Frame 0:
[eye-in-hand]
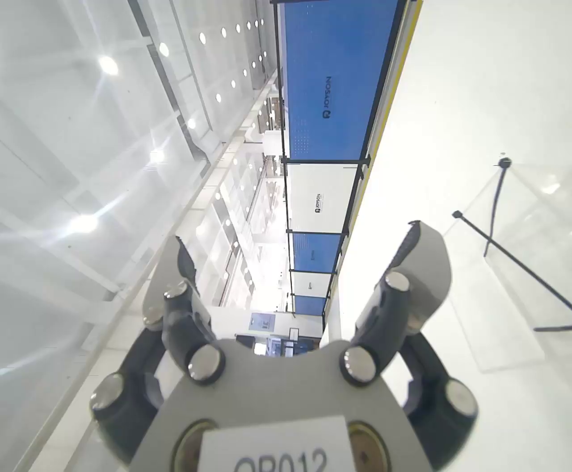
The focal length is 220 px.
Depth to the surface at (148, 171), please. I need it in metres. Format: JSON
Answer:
{"result_m": 4.11}
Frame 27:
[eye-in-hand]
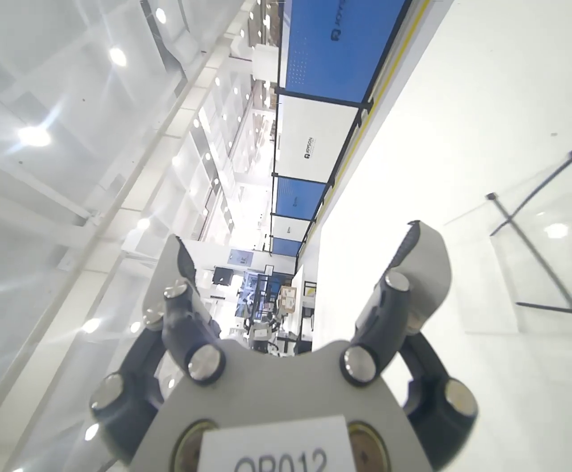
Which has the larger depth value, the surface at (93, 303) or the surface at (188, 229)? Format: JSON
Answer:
{"result": "surface at (188, 229)"}
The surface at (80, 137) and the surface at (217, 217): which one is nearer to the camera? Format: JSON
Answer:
{"result": "surface at (80, 137)"}
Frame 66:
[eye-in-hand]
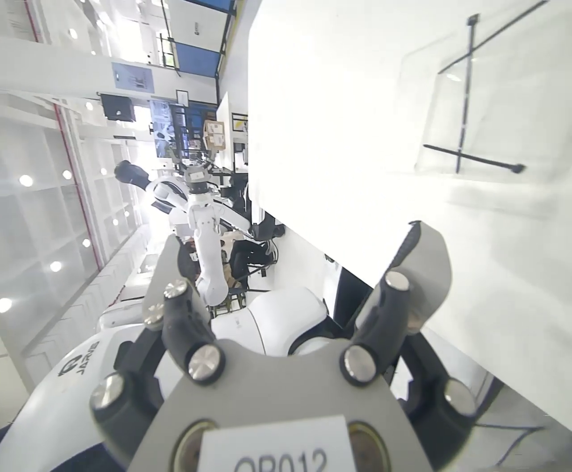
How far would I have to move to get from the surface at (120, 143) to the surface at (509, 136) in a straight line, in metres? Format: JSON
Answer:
{"result_m": 6.71}
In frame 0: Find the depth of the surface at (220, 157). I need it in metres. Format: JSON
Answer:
{"result_m": 6.11}
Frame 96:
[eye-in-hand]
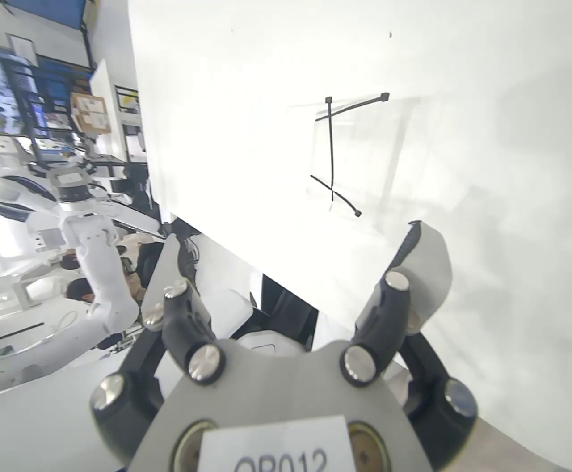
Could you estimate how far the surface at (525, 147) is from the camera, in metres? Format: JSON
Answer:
{"result_m": 0.13}
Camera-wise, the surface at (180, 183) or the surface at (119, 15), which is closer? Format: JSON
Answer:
{"result": "surface at (180, 183)"}
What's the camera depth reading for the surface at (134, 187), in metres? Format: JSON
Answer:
{"result_m": 2.74}
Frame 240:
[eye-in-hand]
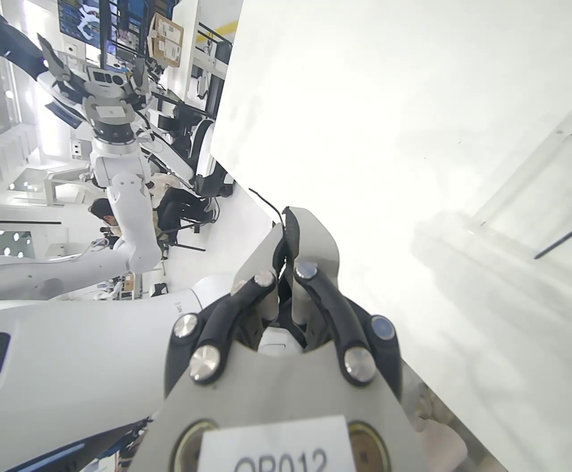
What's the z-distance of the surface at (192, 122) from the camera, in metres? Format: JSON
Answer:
{"result_m": 2.58}
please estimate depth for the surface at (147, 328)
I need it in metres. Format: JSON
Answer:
{"result_m": 0.36}
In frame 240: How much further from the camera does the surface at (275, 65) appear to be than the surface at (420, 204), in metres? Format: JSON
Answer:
{"result_m": 0.20}
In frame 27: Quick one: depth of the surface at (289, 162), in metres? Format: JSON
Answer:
{"result_m": 3.11}
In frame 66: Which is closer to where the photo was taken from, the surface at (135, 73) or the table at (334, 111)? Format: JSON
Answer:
{"result": "table at (334, 111)"}
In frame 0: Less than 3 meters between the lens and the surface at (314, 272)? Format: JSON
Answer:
{"result": false}
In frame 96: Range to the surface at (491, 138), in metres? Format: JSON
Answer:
{"result_m": 0.13}
